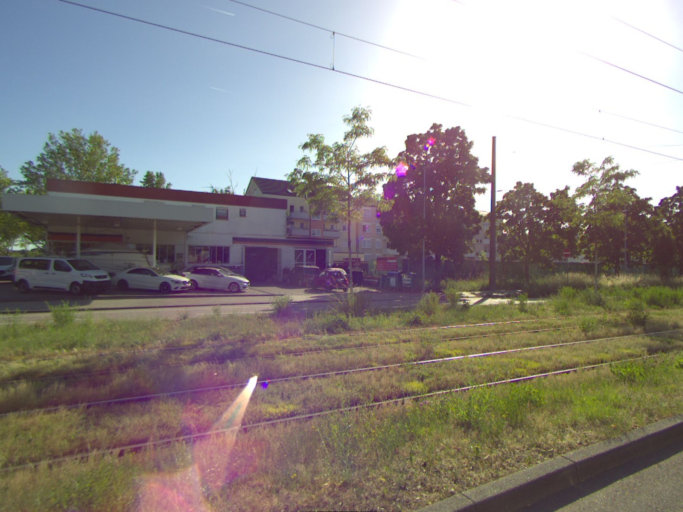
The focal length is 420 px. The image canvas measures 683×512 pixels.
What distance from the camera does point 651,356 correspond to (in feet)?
22.7

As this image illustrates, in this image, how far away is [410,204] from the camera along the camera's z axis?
1235 inches

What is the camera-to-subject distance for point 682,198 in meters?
52.9

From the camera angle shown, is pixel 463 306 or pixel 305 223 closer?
pixel 463 306

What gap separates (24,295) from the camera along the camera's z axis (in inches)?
831

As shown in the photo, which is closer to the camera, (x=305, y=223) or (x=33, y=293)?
(x=33, y=293)

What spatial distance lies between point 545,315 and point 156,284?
2065 cm

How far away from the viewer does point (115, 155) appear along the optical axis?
5701 centimetres

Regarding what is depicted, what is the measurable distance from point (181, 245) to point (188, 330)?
27101 millimetres

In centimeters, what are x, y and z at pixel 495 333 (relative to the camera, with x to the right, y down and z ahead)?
(342, 165, 933)

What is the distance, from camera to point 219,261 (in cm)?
3640

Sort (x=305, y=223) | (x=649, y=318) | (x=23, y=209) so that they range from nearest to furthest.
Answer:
(x=649, y=318)
(x=23, y=209)
(x=305, y=223)

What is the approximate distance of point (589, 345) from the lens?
8271mm

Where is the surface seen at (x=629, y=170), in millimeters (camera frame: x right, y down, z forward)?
(12032, -3432, 17534)

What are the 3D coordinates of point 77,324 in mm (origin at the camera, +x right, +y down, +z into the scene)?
(-6087, 1512, 9709)

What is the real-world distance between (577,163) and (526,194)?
21453 millimetres

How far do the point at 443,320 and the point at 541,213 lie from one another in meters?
34.1

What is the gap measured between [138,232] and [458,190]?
25509mm

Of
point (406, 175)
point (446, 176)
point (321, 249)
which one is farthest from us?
point (321, 249)

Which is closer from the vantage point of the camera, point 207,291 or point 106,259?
point 207,291

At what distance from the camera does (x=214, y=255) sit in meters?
36.2

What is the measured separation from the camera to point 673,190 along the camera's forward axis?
53425 mm

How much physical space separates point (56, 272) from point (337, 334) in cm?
1993
